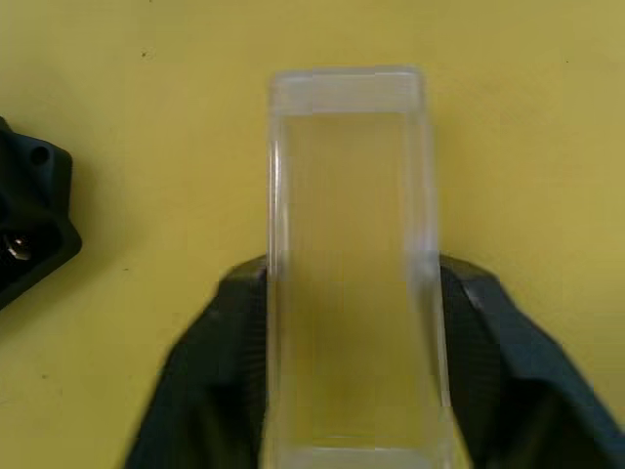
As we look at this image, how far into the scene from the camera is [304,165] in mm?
101

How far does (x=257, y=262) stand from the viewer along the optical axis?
8.8 cm

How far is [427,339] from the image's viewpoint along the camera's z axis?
85mm

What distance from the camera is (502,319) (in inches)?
2.56

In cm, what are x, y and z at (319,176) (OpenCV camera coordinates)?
(0.2, -1.4, 10.0)

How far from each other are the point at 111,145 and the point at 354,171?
70 mm

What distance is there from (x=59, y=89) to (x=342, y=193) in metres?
0.09

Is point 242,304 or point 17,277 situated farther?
point 17,277

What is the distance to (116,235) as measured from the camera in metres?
0.11

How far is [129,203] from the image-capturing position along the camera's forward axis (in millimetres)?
108

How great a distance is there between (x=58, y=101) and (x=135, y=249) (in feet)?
0.17

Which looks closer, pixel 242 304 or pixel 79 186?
pixel 242 304

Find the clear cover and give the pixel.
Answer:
[350,243]

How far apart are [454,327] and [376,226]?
0.105 ft

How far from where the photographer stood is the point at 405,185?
9.6cm

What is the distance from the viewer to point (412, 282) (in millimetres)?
91

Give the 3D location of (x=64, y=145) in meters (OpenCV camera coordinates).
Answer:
(-0.072, -0.025, 0.112)
